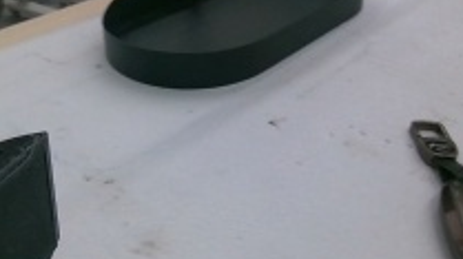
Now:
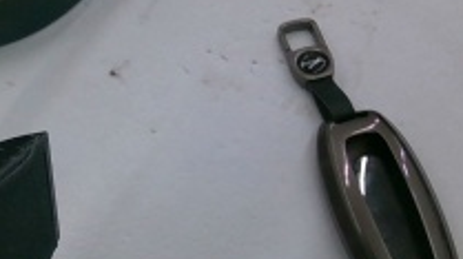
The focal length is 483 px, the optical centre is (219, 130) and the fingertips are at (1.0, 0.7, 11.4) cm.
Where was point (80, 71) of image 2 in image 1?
[246, 116]
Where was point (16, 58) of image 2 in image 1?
[197, 98]
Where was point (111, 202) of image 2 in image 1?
[257, 199]
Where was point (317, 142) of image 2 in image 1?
[440, 199]
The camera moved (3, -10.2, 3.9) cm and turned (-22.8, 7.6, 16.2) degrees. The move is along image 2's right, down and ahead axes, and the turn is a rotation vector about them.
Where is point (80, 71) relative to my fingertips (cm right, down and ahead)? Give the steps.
In image 1: (246, 116)
Lens distortion: small
Corrected for the turn = (246, 116) rotated by (22.8, -7.6, -16.2) degrees = (147, -86)
Parallax in y = -86 − 71 = -157 px
Pixels from centre = -86 − 130 = -216 px
Depth = (focal length × move down − pixels from centre × move ahead) ÷ parallax = (483 × (-10.2) − (-216) × 3.9) ÷ (-157) = (-4926.6 − (-842.4)) ÷ (-157) = -4084.2 ÷ (-157) = 26.0 cm
Right of the camera = (x − centre x) × depth ÷ focal length = (80 − 219) × 26.0 ÷ 483 = -7.5 cm
Down from the camera = (y − centre y) × depth ÷ focal length = (71 − 130) × 26.0 ÷ 483 = -3.2 cm
Offset = (right, down, depth) − fingertips = (-7.5, -3.2, 26.0) − (1.0, 0.7, 11.4) = (-8.5, -3.9, 14.6) cm
Is that point where the fingertips would close? no
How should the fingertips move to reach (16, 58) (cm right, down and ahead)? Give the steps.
In image 1: (197, 98)
Lens distortion: small
Corrected for the turn = (197, 98) rotated by (22.8, -7.6, -16.2) degrees = (87, -93)
Parallax in y = -93 − 58 = -151 px
Pixels from centre = -93 − 130 = -223 px
Depth = (focal length × move down − pixels from centre × move ahead) ÷ parallax = (483 × (-10.2) − (-223) × 3.9) ÷ (-151) = (-4926.6 − (-869.7)) ÷ (-151) = -4056.9 ÷ (-151) = 26.9 cm
Right of the camera = (x − centre x) × depth ÷ focal length = (16 − 219) × 26.9 ÷ 483 = -11.3 cm
Down from the camera = (y − centre y) × depth ÷ focal length = (58 − 130) × 26.9 ÷ 483 = -4.0 cm
Offset = (right, down, depth) − fingertips = (-11.3, -4.0, 26.9) − (1.0, 0.7, 11.4) = (-12.3, -4.7, 15.5) cm
Is that point where the fingertips would close? no
